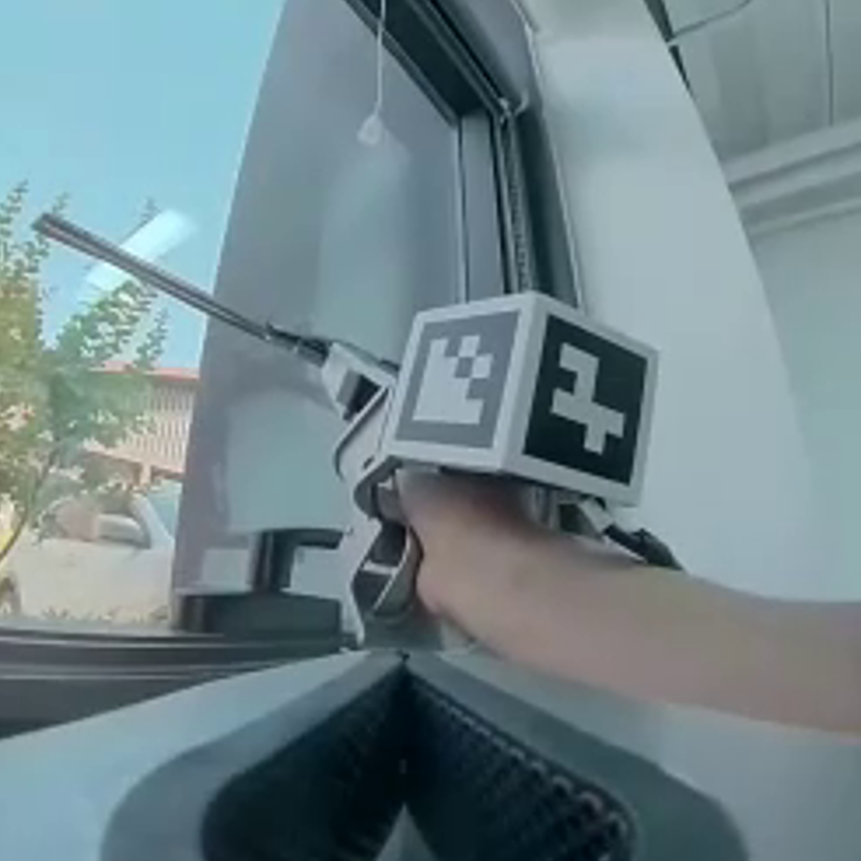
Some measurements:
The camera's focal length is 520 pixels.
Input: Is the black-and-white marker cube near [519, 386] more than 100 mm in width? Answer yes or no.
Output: No
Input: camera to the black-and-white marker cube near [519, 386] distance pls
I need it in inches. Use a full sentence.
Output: In this image, the depth of the black-and-white marker cube near [519, 386] is roughly 6.7 in.
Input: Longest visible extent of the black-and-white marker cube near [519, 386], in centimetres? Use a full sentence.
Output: The length of the black-and-white marker cube near [519, 386] is about 9.8 cm.
